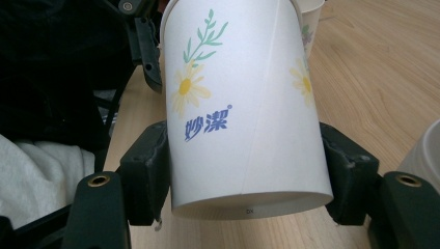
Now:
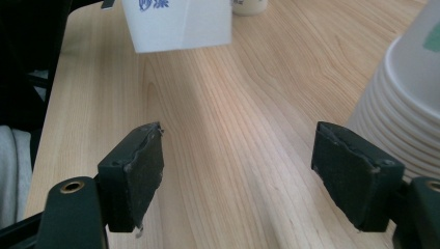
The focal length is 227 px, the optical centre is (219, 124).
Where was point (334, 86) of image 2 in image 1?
[375, 141]
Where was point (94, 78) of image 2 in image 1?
[152, 113]
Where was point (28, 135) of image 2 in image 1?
[93, 156]
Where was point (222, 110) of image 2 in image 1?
hidden
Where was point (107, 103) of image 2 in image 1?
hidden
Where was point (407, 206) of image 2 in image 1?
on the gripper
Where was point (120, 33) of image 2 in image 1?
hidden
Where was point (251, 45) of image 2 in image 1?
hidden
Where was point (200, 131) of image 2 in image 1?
hidden
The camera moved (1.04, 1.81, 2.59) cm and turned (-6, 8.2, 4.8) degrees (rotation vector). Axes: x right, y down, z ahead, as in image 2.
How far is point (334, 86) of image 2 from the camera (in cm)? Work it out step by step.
Match in image 1: (375, 141)
Lens distortion: small
Corrected for the turn = (375, 141) rotated by (6, -8.2, -4.8) degrees = (331, 106)
Shift in y = 106 - 86 = 20 px
Pixels from centre = 106 - 124 = -18 px
Depth = (focal length · move down - pixels from centre · move ahead) / shift = (227 · 1.81 - (-18) · 2.59) / 20 = (410.87 - (-46.62)) / 20 = 457.49 / 20 = 22.9 cm
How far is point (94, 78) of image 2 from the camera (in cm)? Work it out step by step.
Match in image 1: (152, 113)
Lens distortion: small
Corrected for the turn = (152, 113) rotated by (6, -8.2, -4.8) degrees = (112, 95)
Shift in x = 112 - 94 = 18 px
Pixels from centre = 112 - 219 = -107 px
Depth = (focal length · move right - pixels from centre · move ahead) / shift = (227 · 1.04 - (-107) · 2.59) / 18 = (236.08 - (-277.13)) / 18 = 513.21 / 18 = 28.5 cm
